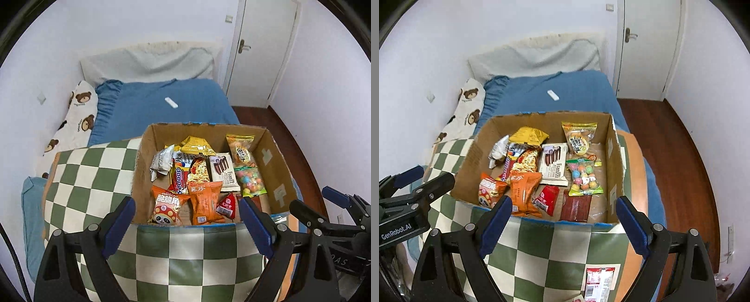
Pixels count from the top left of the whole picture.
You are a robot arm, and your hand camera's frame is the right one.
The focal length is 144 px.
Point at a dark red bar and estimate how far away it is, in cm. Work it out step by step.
Location: (576, 207)
Edge pixels: (562, 204), (589, 209)
Span in pixels = √((589 - 562)² + (209 - 204)²) = 27 px
True span ≈ 5.9 cm
Distance = focal length · true span / span in pixels = 144 · 5.9 / 27 = 31.5 cm
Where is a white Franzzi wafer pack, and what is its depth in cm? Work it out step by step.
Location: (554, 164)
Edge pixels: (540, 163), (565, 164)
Span in pixels = √((565 - 540)² + (164 - 163)²) = 25 px
True span ≈ 6.3 cm
Distance = focal length · true span / span in pixels = 144 · 6.3 / 25 = 36.3 cm
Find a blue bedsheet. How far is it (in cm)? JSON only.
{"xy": [578, 91], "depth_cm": 116.3}
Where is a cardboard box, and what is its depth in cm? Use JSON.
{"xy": [613, 162], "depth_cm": 29.2}
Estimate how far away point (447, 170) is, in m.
0.405
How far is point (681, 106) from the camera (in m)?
1.369
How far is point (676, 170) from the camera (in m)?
1.163
